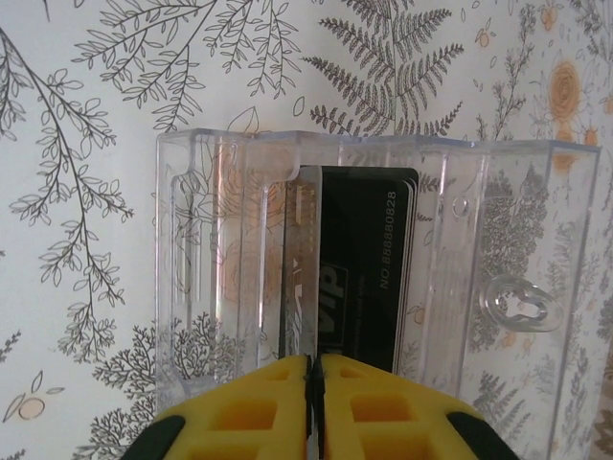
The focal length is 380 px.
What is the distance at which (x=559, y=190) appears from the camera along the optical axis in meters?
0.28

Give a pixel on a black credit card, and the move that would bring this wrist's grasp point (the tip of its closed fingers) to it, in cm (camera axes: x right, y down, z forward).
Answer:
[369,268], offset (1.6, -2.4, 1.5)

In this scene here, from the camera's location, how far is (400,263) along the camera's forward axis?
0.10 meters

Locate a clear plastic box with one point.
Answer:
(220, 287)

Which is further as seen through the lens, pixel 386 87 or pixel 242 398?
pixel 386 87

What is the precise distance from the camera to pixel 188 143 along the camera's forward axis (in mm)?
142

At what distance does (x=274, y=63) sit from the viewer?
15.4 cm

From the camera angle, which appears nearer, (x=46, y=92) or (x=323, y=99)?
(x=46, y=92)

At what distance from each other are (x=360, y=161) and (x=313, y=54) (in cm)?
5.3

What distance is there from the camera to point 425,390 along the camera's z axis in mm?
71

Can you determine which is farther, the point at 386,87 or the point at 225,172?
the point at 386,87

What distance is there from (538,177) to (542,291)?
0.295 ft

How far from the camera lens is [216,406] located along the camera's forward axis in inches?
2.66

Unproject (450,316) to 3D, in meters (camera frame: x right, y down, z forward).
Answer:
(0.089, 0.055, 0.235)

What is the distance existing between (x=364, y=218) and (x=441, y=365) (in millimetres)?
175

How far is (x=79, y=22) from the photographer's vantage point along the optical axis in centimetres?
12.0

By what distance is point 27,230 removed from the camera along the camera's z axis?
121 millimetres

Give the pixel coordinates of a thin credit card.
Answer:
(308, 249)

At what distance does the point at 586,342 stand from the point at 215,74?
38.7 centimetres

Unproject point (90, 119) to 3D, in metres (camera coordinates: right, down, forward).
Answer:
(-0.074, -0.037, 0.125)
